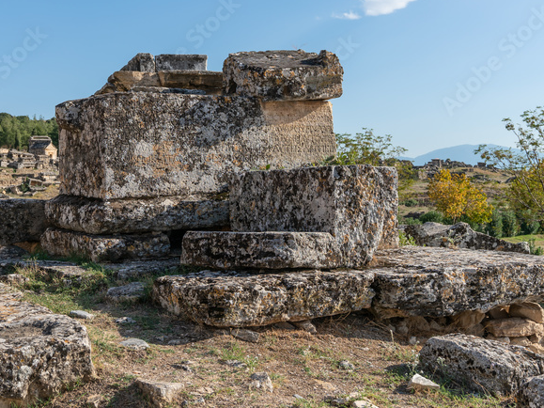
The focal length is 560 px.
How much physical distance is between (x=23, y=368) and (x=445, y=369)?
2.63 m

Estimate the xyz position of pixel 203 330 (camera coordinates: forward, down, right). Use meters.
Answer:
(4.22, 0.94, -0.52)

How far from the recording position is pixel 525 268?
522cm

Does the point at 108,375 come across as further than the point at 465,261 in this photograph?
No

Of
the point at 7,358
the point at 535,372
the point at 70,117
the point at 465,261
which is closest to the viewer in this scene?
the point at 7,358

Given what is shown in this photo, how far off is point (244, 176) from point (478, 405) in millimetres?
3027

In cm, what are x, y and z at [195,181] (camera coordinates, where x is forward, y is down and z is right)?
(640, -25, -87)

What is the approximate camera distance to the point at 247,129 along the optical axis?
261 inches

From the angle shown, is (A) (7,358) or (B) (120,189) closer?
(A) (7,358)

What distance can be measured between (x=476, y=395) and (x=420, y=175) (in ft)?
192

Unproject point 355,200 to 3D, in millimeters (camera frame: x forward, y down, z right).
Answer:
(4993, -31, 726)

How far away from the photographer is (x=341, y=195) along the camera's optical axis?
4933mm

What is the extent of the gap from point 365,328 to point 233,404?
197 centimetres

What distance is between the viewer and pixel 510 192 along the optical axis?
1015 inches

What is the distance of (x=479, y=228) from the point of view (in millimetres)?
35211

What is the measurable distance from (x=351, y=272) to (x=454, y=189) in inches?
1181

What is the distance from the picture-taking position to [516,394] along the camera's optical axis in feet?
11.5

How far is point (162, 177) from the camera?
6215 mm

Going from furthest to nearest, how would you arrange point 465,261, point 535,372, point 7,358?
point 465,261, point 535,372, point 7,358

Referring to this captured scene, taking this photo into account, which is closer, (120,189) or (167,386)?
(167,386)

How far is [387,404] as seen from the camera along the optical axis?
329cm

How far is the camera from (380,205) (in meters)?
5.18

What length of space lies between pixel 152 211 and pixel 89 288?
122 centimetres
